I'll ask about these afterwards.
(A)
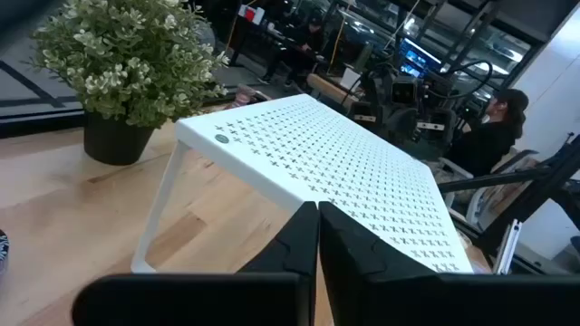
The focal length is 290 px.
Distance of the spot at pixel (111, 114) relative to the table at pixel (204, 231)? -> around 15.2 centimeters
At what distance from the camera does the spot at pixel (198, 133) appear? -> around 19.0 centimeters
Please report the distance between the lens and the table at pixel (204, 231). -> around 32.9 centimeters
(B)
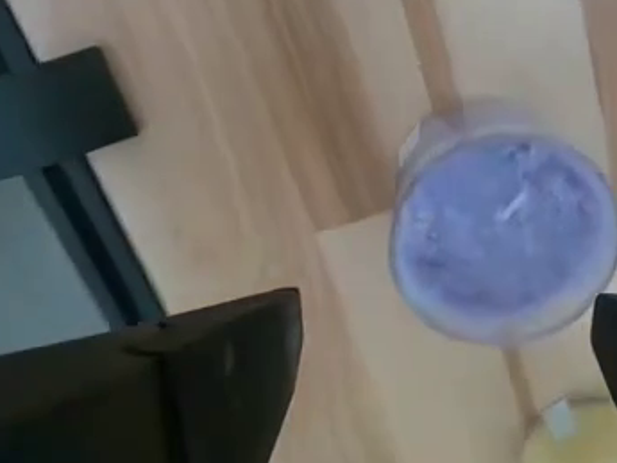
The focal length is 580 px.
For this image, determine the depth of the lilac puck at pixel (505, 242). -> around 12.0 centimeters
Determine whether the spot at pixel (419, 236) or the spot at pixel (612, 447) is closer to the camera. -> the spot at pixel (419, 236)
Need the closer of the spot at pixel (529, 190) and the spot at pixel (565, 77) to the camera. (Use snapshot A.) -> the spot at pixel (529, 190)
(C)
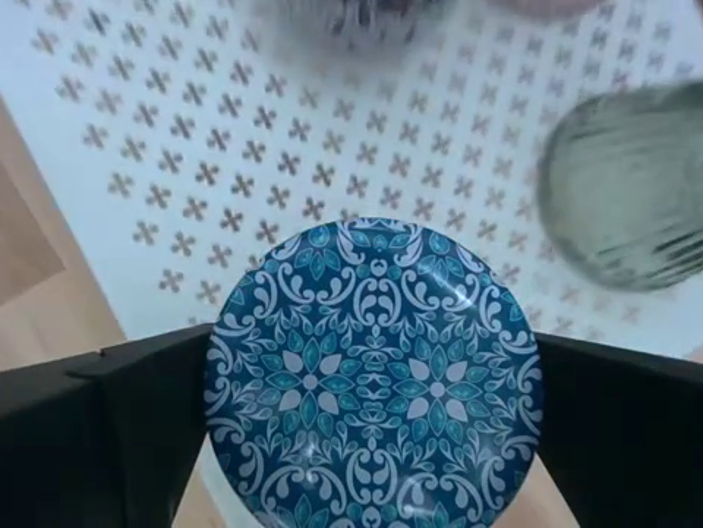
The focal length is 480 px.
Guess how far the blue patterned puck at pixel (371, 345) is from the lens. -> around 8.9 centimeters
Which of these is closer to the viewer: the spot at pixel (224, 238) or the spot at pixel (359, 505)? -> the spot at pixel (359, 505)
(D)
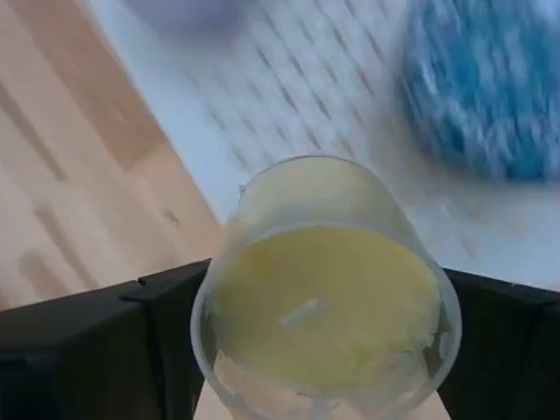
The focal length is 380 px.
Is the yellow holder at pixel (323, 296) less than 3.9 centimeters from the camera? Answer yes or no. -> no
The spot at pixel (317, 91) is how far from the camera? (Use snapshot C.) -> around 15.2 centimeters
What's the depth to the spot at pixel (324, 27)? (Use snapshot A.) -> around 302.1 centimeters
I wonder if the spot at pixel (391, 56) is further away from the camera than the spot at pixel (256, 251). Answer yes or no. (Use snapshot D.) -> yes
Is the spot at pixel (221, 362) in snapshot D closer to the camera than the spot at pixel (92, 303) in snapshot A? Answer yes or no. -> no
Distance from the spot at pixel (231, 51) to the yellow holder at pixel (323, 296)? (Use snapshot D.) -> around 9.0 centimeters
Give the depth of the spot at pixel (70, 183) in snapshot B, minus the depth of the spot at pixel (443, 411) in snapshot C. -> 9.1 centimeters
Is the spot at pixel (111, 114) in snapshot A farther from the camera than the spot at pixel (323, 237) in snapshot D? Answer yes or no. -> yes
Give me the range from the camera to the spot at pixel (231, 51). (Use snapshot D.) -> around 12.7 centimeters
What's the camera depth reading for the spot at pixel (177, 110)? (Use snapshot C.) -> around 14.2 centimeters
